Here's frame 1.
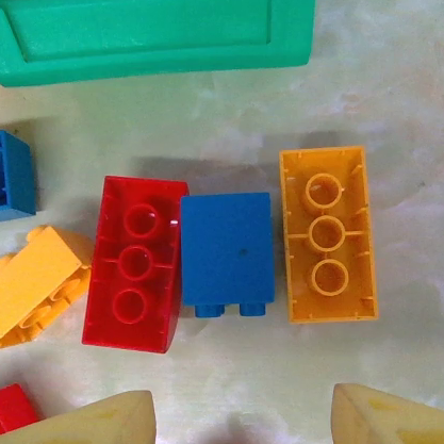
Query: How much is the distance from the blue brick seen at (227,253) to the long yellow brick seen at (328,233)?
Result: 4.1 cm
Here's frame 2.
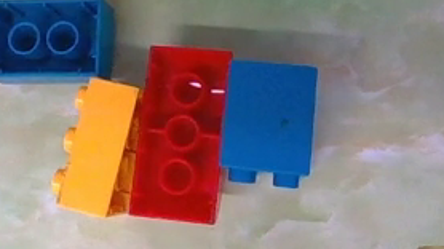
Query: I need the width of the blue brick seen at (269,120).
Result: 3.1 cm
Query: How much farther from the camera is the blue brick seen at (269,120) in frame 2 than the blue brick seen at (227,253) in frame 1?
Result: 7.6 cm
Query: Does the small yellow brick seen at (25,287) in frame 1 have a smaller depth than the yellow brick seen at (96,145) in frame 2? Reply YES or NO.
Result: YES
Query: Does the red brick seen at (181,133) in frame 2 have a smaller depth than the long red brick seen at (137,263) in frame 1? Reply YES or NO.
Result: NO
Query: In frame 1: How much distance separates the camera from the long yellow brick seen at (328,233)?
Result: 15.8 cm
